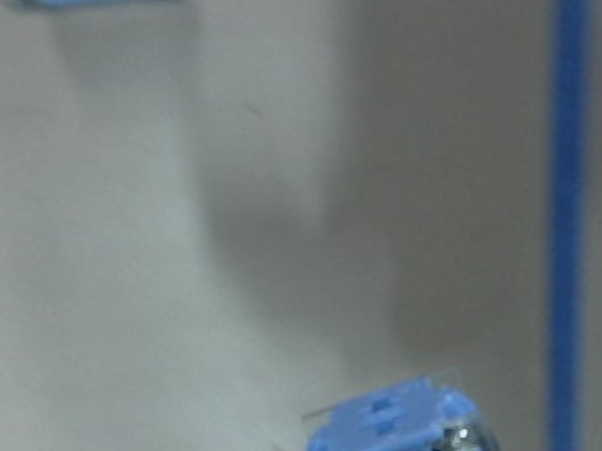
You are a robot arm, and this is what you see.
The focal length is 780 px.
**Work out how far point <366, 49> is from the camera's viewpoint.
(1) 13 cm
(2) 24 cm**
2

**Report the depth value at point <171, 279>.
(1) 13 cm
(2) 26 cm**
2

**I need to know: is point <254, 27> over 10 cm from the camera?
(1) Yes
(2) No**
1

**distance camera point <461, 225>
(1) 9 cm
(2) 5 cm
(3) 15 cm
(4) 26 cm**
4

